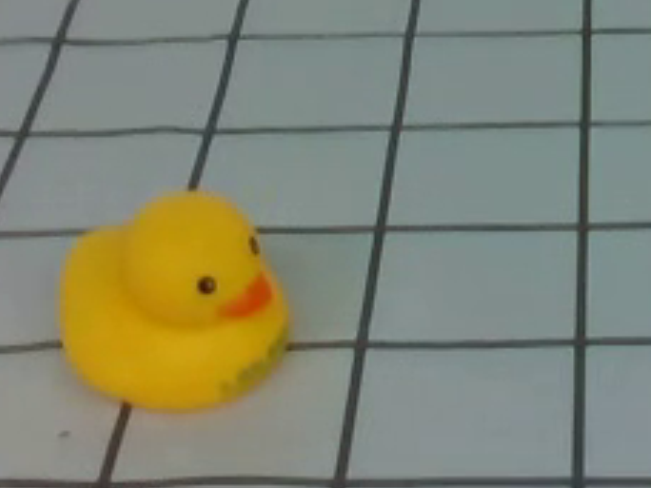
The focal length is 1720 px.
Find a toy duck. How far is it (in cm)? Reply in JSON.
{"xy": [172, 301], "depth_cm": 30.0}
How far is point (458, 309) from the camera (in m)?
0.329
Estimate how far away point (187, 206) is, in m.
0.305
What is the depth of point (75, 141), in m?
0.372
